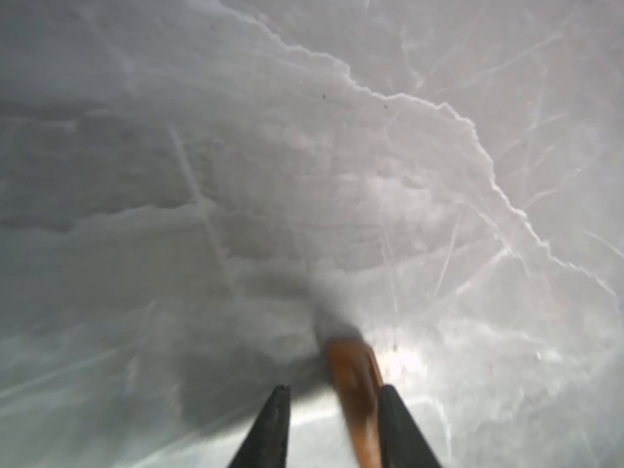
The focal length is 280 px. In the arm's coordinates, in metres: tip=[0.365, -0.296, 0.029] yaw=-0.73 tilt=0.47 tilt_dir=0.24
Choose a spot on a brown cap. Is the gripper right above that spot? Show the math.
Brown cap: pixel (353, 380)
Spot straight below the gripper: (325, 387)
Error right in the image ≈ 0.007 m
Error up in the image ≈ 0.005 m
Image right, in the arm's axes = (cos(yaw), sin(yaw)) = (cos(-0.73), sin(-0.73)) = (0.745, -0.667)
Image up, in the arm's axes = (-sin(yaw), cos(yaw)) = (0.667, 0.745)
Move = error right × image right + error up × image up = 0.007 × (0.745, -0.667) + 0.005 × (0.667, 0.745) = (0.009, -0.001) m
New position = tip + move = (0.365, -0.296) + (0.009, -0.001) = (0.374, -0.297) m
Distance to move = √(0.009² + (-0.001)²) = 0.009 m
Lined up (within 0.02 m)? 0.009 < 0.02, so yes
